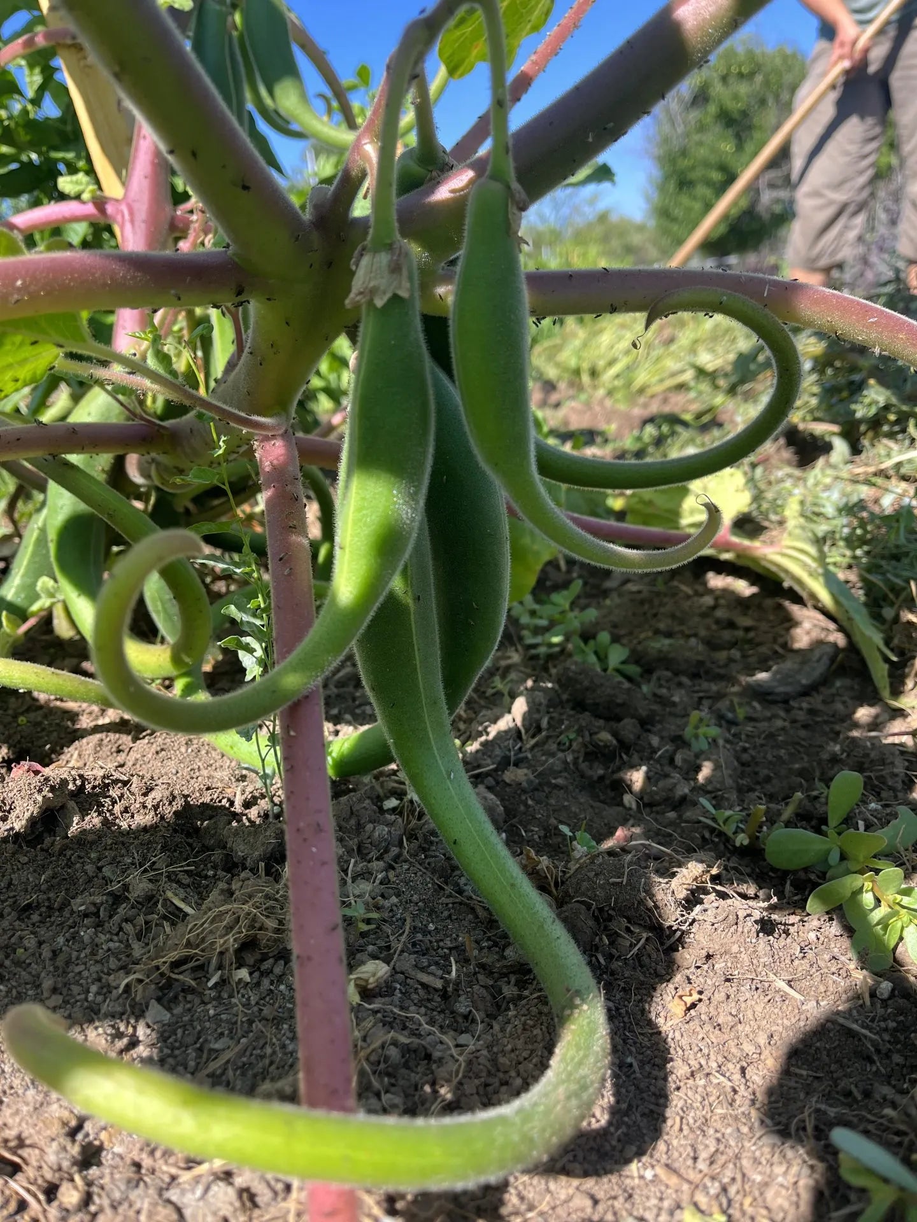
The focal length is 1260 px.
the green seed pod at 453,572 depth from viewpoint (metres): 0.409
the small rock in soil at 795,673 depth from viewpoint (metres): 0.598
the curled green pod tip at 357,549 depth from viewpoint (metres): 0.336
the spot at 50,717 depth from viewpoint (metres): 0.529
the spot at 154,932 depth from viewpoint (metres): 0.415
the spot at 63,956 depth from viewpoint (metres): 0.406
